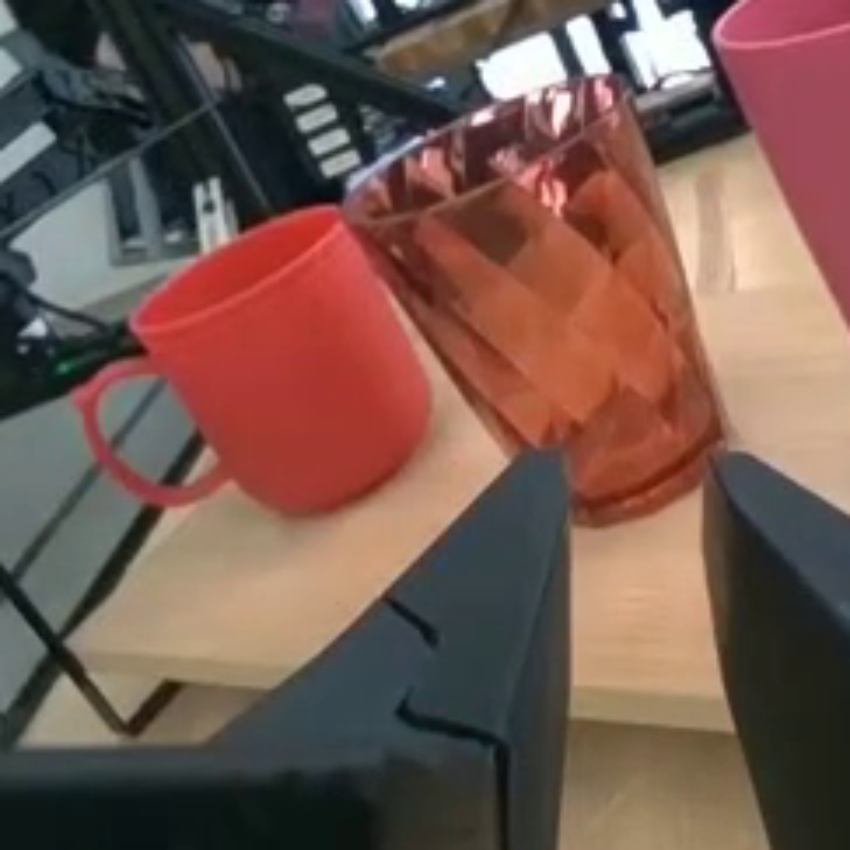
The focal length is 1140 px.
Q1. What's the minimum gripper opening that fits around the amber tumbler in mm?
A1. 74

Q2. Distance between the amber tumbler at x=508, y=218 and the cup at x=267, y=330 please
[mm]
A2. 133

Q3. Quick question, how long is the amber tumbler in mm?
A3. 133

